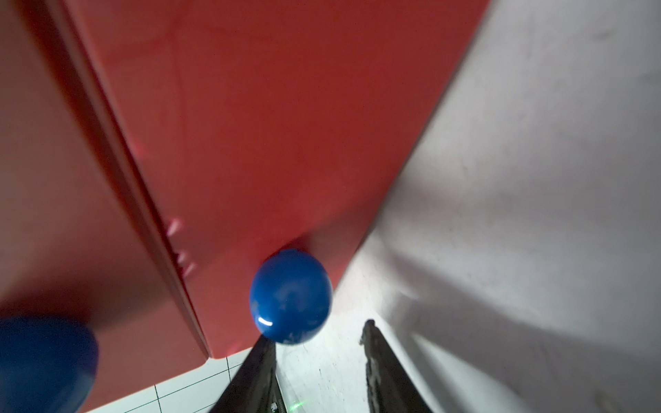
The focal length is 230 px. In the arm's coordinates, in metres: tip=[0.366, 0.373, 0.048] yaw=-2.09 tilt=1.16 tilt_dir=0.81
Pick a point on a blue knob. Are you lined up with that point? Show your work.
Blue knob: pixel (290, 297)
Spot straight below the gripper: (363, 324)
Gap right in the picture ~ 0.008 m (measured in the arm's xy plane; from this camera angle, the point appears left of the landing spot)
Gap up in the picture ~ 0.026 m
Picture right, in the arm's axes = (cos(yaw), sin(yaw)) = (cos(-2.09), sin(-2.09)) = (-0.496, -0.868)
Picture up, in the arm's axes = (-sin(yaw), cos(yaw)) = (0.868, -0.496)
Move = gap right * picture right + gap up * picture up = 0.008 * (-0.496, -0.868) + 0.026 * (0.868, -0.496) = (0.019, -0.020) m
New position = tip + move = (0.366, 0.373) + (0.019, -0.020) = (0.385, 0.353) m
Length of the move = sqrt(0.019**2 + (-0.020)**2) = 0.028 m
Lined up (within 0.02 m)? 0.028 >= 0.02, so no
